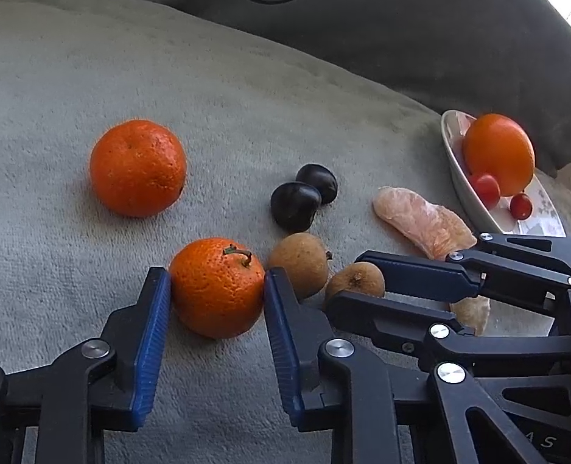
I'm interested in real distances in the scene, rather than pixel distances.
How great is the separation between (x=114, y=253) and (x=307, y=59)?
0.785 feet

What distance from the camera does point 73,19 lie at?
0.196 metres

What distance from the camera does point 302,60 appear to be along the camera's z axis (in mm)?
291

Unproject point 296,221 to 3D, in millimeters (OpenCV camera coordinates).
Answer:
(5, -5, 179)

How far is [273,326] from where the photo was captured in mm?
101

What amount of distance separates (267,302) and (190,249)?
1.27 inches

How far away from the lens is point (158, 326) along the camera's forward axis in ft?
0.305

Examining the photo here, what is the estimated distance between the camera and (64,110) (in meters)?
0.156

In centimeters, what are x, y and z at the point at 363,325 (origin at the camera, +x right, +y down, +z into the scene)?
(3.2, 3.8, 14.6)

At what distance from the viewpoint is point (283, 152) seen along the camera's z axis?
8.41 inches

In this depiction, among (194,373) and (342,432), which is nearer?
(342,432)

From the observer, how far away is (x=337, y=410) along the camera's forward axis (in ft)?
0.241

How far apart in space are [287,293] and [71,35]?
0.211m

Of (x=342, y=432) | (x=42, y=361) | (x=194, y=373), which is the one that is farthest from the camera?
(x=194, y=373)

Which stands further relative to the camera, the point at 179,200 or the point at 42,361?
the point at 179,200

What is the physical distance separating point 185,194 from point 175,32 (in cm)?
14.7

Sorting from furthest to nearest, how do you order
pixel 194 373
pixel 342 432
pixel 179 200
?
1. pixel 179 200
2. pixel 194 373
3. pixel 342 432

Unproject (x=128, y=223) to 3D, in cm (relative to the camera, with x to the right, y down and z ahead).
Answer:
(-6.4, -0.3, 14.4)

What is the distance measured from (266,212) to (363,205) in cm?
6.8

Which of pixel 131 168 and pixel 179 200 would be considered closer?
pixel 131 168

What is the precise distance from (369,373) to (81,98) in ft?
0.596

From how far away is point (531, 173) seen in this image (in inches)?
11.14

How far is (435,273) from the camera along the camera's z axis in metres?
0.159
